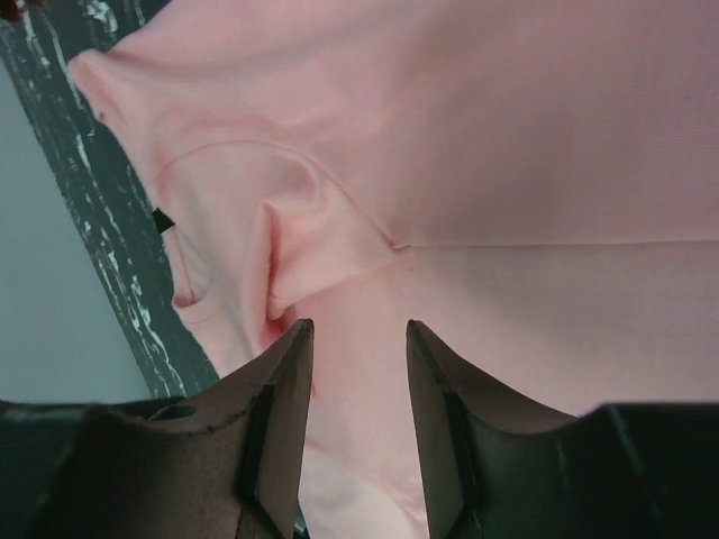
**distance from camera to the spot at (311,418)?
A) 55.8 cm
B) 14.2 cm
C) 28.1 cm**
C)

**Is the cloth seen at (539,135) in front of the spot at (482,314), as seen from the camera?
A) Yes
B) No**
A)

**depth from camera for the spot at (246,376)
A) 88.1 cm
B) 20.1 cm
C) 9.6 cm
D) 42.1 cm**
C)

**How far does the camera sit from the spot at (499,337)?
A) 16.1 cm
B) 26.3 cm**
A)

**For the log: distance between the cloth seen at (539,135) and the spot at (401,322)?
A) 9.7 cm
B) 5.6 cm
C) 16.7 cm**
A)

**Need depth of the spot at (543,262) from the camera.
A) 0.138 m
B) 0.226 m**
A)

